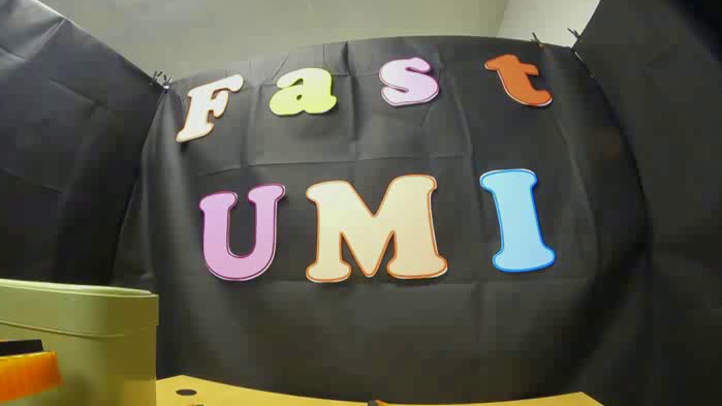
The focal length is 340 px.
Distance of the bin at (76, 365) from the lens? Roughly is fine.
about 185 mm

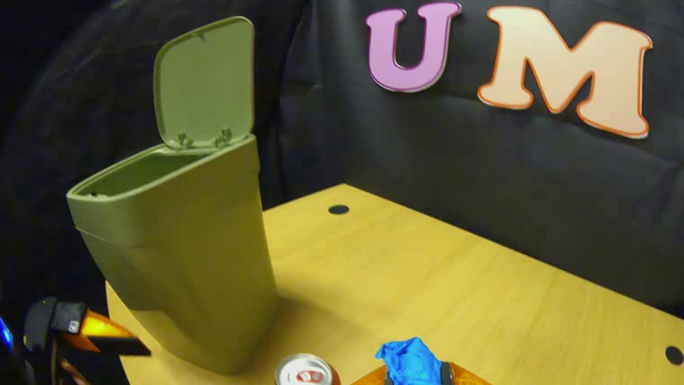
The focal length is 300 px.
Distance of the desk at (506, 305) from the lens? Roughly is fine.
about 389 mm

